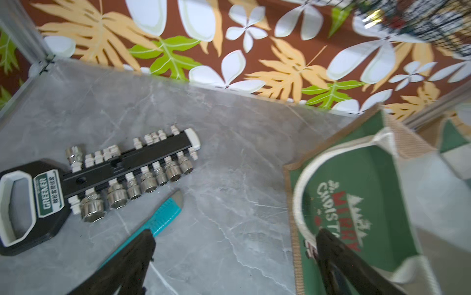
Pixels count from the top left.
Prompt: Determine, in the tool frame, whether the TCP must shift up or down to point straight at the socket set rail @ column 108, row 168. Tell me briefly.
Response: It's down in the gripper's frame.

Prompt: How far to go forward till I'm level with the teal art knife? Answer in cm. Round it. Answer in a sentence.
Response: The teal art knife lies ahead of the gripper tips, along the gripper axis, by 15cm.

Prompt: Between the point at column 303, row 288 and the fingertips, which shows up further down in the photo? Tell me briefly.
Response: The point at column 303, row 288 is further down in the photo.

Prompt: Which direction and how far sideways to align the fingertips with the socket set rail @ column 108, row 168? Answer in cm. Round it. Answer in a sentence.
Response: The lateral offset of the socket set rail from the gripper fingertips is 23cm left.

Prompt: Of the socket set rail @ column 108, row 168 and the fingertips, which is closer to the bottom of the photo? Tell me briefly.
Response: The fingertips are closer to the bottom edge than the socket set rail @ column 108, row 168.

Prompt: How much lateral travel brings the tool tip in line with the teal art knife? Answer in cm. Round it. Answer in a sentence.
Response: Measured sideways from the fingers, the position of the teal art knife is 12cm left.

